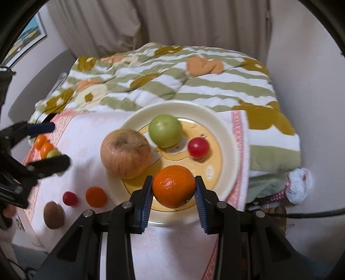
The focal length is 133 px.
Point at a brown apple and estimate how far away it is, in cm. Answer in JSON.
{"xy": [125, 153], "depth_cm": 14.7}
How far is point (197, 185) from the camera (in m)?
0.103
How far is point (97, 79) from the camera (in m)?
0.757
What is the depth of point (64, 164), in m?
0.100
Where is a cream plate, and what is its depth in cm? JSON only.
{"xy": [224, 129], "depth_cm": 18.6}
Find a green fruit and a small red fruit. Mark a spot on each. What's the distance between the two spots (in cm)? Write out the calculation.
Green fruit: at (166, 130), depth ~ 17.9 cm
Small red fruit: at (198, 147), depth ~ 17.9 cm
Gap in the image plane ~ 5.0 cm
Depth gap = 17.9 - 17.9 = 0.0 cm
Straight-line distance = sqrt(gap in the image plane**2 + depth gap**2) = sqrt(5.0**2 + 0.0**2) = 5.0 cm
